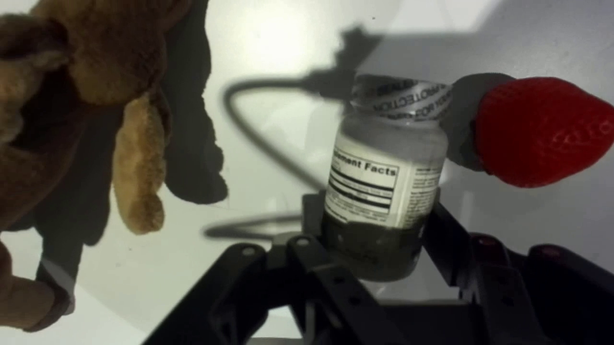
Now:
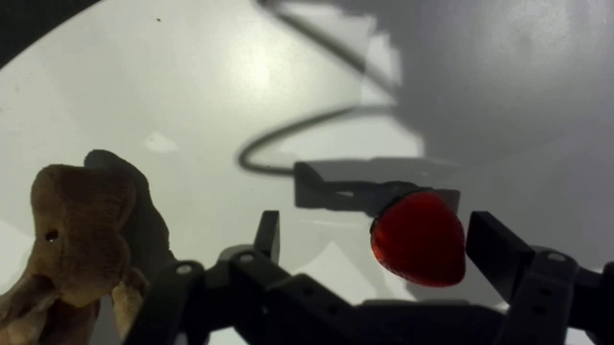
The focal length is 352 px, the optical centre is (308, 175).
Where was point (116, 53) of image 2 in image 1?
out of view
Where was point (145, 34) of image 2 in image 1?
out of view
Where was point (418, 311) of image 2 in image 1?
on the gripper
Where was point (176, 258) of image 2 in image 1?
[209, 108]
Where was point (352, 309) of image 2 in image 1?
on the gripper
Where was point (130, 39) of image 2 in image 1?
out of view
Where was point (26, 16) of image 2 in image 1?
out of view
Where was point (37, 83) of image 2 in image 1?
out of view
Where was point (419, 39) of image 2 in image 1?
out of view
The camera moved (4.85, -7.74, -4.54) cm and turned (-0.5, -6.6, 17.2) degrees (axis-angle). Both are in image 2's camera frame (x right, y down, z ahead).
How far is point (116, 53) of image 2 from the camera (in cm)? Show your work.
In image 1: out of view, so can't triangulate
Depth ~ 19.0 cm
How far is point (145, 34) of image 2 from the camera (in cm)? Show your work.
In image 1: out of view, so can't triangulate
Depth ~ 18.5 cm
